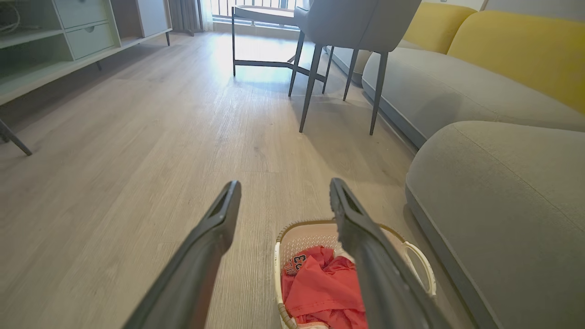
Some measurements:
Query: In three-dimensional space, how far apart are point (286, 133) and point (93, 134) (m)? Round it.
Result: 0.86 metres
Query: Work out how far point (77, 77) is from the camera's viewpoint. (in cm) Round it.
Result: 142 centimetres
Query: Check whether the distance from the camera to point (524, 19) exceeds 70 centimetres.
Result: yes
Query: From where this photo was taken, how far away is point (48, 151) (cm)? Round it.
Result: 84 centimetres
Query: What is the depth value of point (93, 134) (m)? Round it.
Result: 0.96 metres
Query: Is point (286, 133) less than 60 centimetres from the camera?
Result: no
